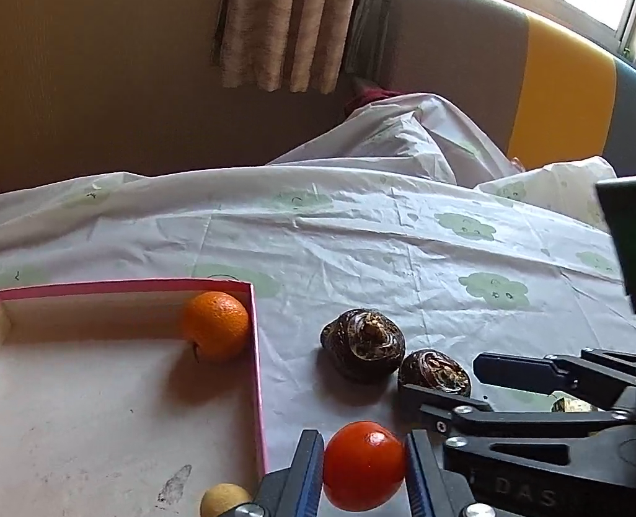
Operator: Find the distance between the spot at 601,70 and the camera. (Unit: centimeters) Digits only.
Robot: 85.7
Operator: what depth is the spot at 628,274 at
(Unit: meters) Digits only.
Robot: 0.076
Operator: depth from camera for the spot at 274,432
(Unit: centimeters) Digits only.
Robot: 17.9
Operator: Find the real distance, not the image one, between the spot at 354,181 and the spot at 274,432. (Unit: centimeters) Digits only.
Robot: 27.8
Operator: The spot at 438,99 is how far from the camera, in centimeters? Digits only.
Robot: 69.1
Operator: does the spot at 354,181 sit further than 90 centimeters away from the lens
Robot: nope
